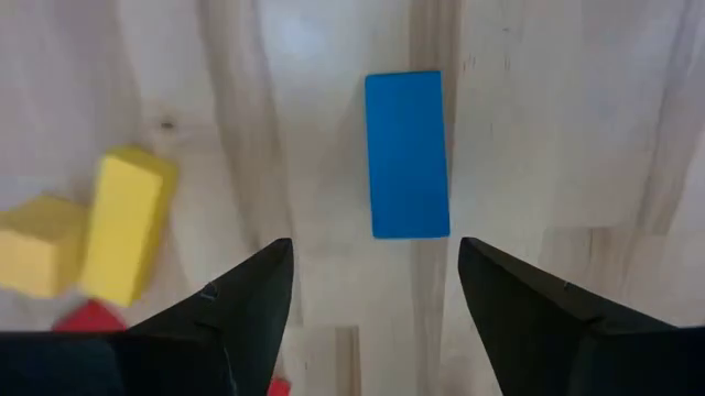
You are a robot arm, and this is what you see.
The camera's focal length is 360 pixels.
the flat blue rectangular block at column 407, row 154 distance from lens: 12.7 centimetres
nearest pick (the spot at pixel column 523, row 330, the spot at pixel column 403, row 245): The spot at pixel column 523, row 330
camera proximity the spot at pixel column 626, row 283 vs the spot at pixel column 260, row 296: The spot at pixel column 260, row 296
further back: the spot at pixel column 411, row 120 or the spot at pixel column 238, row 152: The spot at pixel column 238, row 152
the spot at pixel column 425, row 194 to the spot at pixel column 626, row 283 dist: 12.1 centimetres
